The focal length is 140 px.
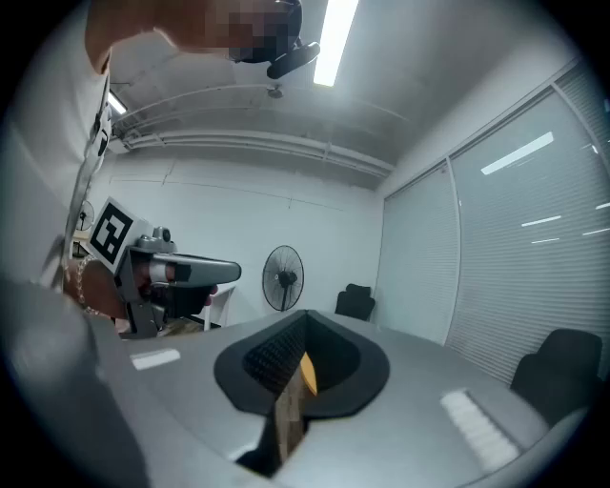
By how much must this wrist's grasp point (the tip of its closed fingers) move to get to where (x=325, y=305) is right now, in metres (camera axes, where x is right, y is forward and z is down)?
(0.286, 1.890, 0.902)

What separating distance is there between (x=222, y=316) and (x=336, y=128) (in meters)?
3.362

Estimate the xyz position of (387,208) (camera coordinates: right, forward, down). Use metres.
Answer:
(1.146, 1.855, -0.459)

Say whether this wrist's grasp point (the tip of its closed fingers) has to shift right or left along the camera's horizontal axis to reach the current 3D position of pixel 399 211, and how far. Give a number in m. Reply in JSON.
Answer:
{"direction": "right", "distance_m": 1.163}

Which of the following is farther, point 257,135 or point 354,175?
point 354,175

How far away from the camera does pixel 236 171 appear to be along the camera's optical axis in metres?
2.133

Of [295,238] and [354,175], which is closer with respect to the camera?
[295,238]

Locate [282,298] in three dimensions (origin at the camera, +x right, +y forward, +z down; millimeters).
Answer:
(-316, 1807, 770)

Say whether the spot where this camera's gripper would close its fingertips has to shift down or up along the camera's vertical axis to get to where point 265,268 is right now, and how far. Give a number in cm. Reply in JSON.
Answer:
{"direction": "down", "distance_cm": 32.5}

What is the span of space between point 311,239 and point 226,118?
242.9 centimetres

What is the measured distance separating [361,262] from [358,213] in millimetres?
784

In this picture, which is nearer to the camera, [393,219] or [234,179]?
[393,219]

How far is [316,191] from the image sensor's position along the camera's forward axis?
7.191 feet

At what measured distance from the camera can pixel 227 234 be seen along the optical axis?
2010mm

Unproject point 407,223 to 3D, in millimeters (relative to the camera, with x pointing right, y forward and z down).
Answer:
(1138, 1422, -193)

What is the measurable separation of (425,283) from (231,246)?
2.400 m

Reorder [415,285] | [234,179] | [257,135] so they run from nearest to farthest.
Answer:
1. [415,285]
2. [257,135]
3. [234,179]

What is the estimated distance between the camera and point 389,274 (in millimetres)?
1587

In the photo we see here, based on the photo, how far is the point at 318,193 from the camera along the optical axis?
2191 millimetres

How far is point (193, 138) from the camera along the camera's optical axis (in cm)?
163.8

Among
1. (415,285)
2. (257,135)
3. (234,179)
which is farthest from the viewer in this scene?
(234,179)

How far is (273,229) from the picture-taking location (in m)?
2.075

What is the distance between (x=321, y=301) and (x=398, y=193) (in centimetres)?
184.0

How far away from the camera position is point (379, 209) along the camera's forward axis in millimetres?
2035

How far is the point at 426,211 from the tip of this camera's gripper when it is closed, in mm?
1615

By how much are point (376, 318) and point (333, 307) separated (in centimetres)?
64.6

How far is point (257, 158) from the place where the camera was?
7.173 feet
